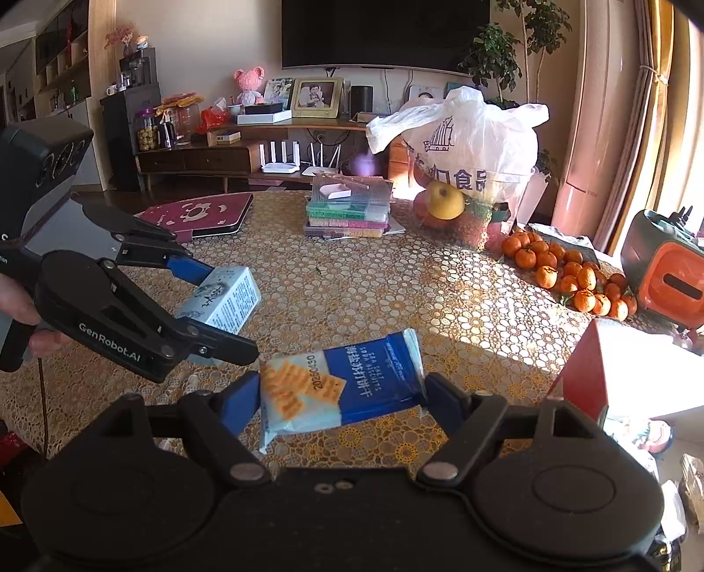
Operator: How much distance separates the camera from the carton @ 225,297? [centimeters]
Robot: ~19.3 centimeters.
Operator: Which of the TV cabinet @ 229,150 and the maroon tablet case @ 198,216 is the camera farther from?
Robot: The TV cabinet.
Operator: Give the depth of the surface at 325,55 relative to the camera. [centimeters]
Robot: ~150.9 centimeters.
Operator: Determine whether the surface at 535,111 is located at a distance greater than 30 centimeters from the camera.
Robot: Yes.
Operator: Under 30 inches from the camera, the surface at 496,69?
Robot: No.
